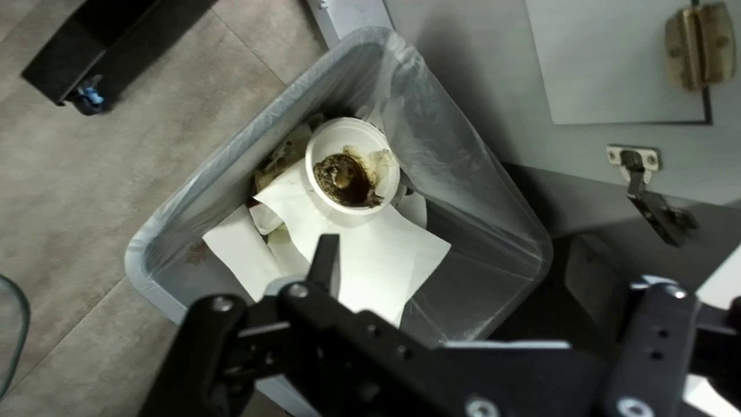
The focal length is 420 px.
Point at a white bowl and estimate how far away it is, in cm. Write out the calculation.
Pixel: (343, 132)
Edges: (328, 121), (374, 212)
Apparent size = √((374 − 328)² + (212 − 121)²) = 102 px
Actual size ≈ 15.4 cm
Depth = focal length × actual size ÷ apparent size = 420 × 15.4 ÷ 102 = 63.4 cm
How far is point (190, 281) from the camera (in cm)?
48.7
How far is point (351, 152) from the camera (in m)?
0.694
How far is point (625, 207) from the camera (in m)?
0.421
